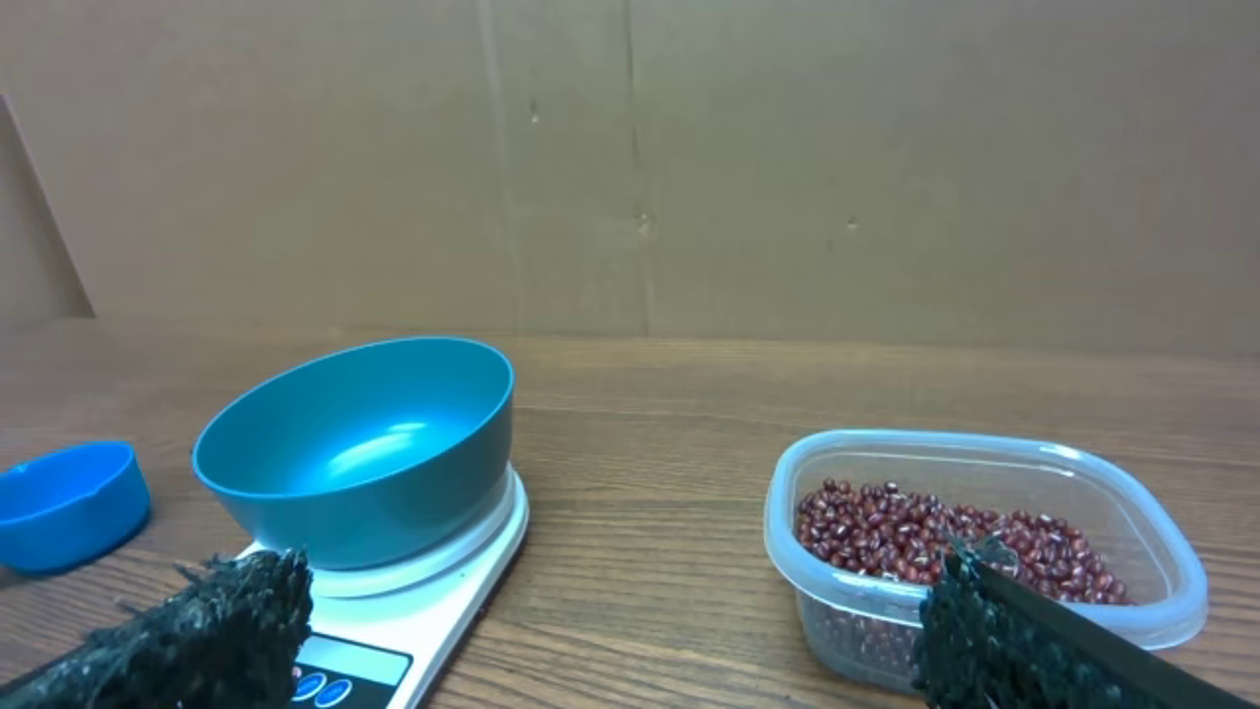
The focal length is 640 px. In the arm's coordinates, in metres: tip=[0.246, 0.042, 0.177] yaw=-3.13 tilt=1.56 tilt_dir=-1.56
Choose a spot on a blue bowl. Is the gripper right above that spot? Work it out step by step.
Blue bowl: pixel (351, 459)
Where the gripper would land: below the picture
Gap right in the picture ~ -0.189 m
Gap up in the picture ~ 0.270 m
Picture right, in the arm's axes = (cos(yaw), sin(yaw)) = (cos(-3.13), sin(-3.13)) = (-1.000, -0.012)
Picture up, in the arm's axes = (-sin(yaw), cos(yaw)) = (0.012, -1.000)
Move = gap right * picture right + gap up * picture up = -0.189 * (-1.000, -0.012) + 0.270 * (0.012, -1.000) = (0.192, -0.268) m
Target = tip + move = (0.246, 0.042) + (0.192, -0.268) = (0.438, -0.226) m
Length of the move = sqrt(0.192**2 + (-0.268)**2) = 0.330 m
Lined up (within 0.02 m)? 0.330 >= 0.02, so no
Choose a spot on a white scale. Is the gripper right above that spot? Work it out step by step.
White scale: pixel (396, 611)
Where the gripper would land: below the picture
Gap right in the picture ~ -0.127 m
Gap up in the picture ~ 0.160 m
Picture right, in the arm's axes = (cos(yaw), sin(yaw)) = (cos(-3.13), sin(-3.13)) = (-1.000, -0.012)
Picture up, in the arm's axes = (-sin(yaw), cos(yaw)) = (0.012, -1.000)
Move = gap right * picture right + gap up * picture up = -0.127 * (-1.000, -0.012) + 0.160 * (0.012, -1.000) = (0.129, -0.158) m
Target = tip + move = (0.246, 0.042) + (0.129, -0.158) = (0.375, -0.116) m
Length of the move = sqrt(0.129**2 + (-0.158)**2) = 0.204 m
Lined up (within 0.02 m)? 0.204 >= 0.02, so no
